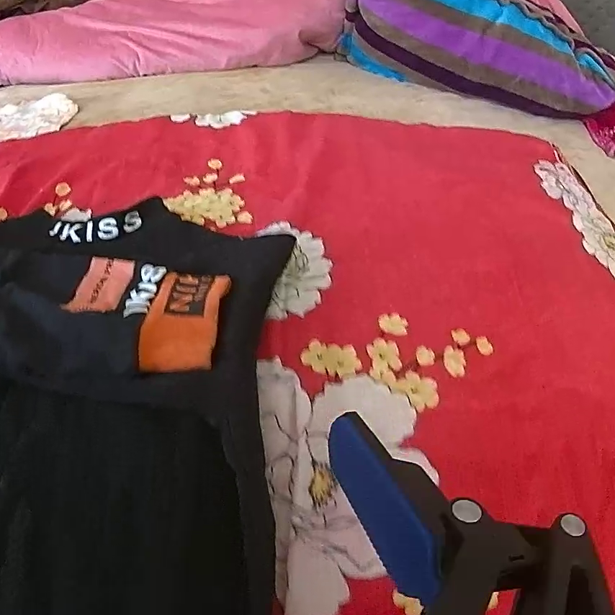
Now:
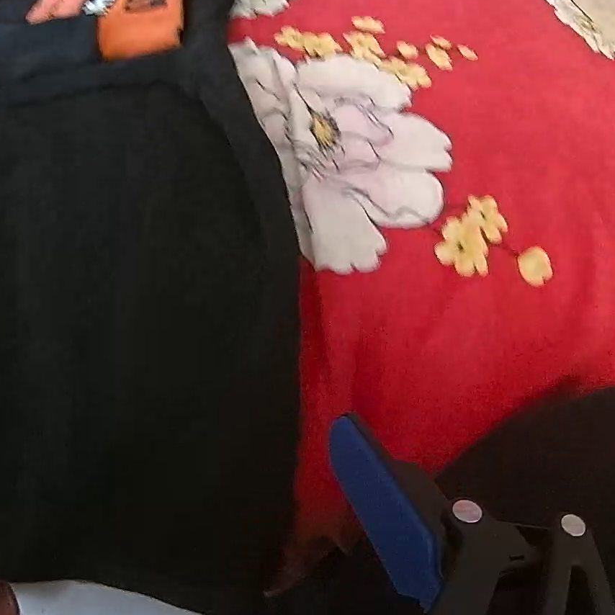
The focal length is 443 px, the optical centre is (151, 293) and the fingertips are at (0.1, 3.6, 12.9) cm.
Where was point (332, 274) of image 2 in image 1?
out of view
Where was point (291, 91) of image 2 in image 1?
[301, 440]
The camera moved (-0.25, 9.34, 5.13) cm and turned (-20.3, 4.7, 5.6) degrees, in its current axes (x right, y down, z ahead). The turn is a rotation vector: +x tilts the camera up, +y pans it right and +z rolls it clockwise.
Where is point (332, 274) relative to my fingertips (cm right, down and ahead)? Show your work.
Match in image 1: out of view, so can't triangulate
Depth by eye ≈ 16.3 cm
Right of the camera ≈ 7.1 cm
Down from the camera ≈ -0.7 cm
Offset = (right, down, depth) - fingertips = (7.1, -0.7, 16.3) - (0.1, 3.6, 12.9) = (7.0, -4.3, 3.4) cm
Between the fingers? no
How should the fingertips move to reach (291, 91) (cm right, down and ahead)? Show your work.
Match in image 1: (301, 440)
Lens distortion: too large to triangulate
Depth by eye ≈ 21.0 cm
Right of the camera ≈ 7.4 cm
Down from the camera ≈ -10.8 cm
Offset = (right, down, depth) - fingertips = (7.4, -10.8, 21.0) - (0.1, 3.6, 12.9) = (7.3, -14.4, 8.1) cm
Between the fingers? no
